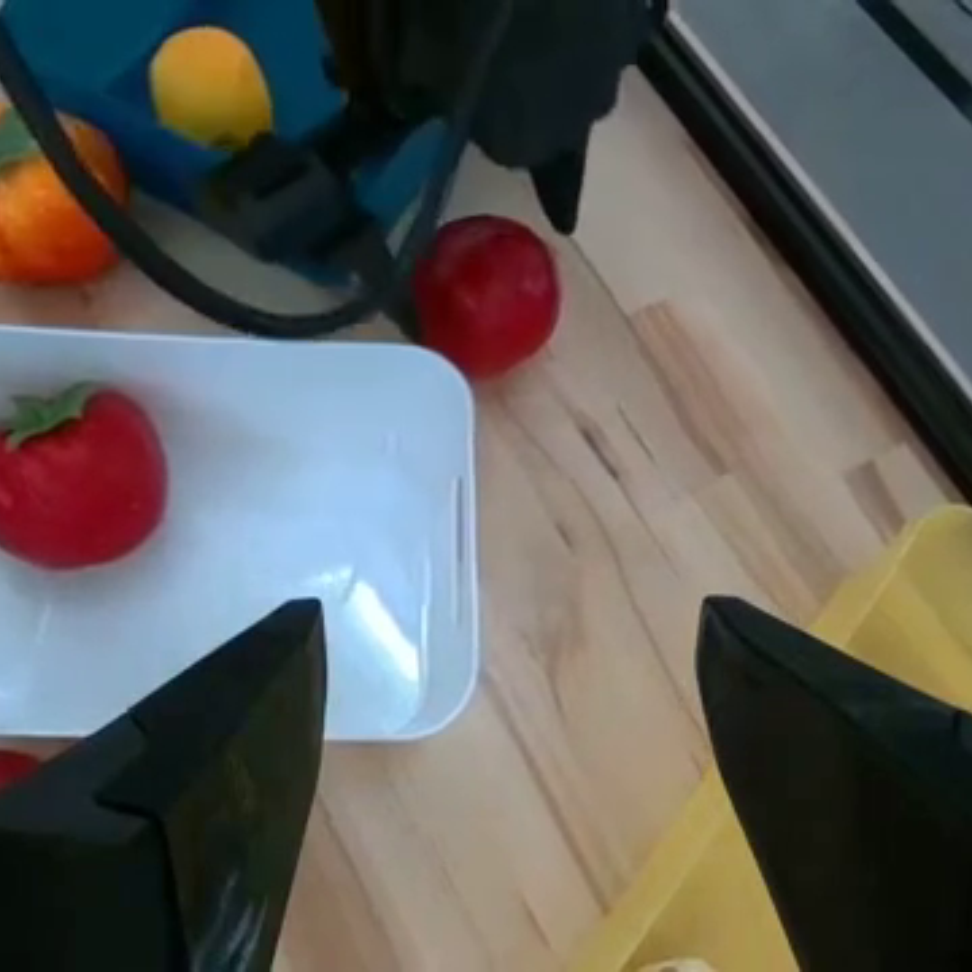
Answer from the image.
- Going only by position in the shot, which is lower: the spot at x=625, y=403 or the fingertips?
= the fingertips
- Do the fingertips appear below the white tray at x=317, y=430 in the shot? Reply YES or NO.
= YES
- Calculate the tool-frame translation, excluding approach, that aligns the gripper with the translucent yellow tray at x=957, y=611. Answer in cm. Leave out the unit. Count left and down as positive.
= [-22.2, +12.9]
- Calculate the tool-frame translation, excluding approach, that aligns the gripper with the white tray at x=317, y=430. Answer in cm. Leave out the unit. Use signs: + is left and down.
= [+5.5, +5.0]
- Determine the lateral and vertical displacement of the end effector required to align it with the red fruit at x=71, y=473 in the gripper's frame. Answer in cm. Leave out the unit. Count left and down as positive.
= [+13.4, +4.8]
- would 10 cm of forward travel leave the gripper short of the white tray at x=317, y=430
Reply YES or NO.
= YES
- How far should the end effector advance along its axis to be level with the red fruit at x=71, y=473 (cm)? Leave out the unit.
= 19.4
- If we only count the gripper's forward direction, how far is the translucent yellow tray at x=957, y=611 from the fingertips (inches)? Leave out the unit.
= 9.6
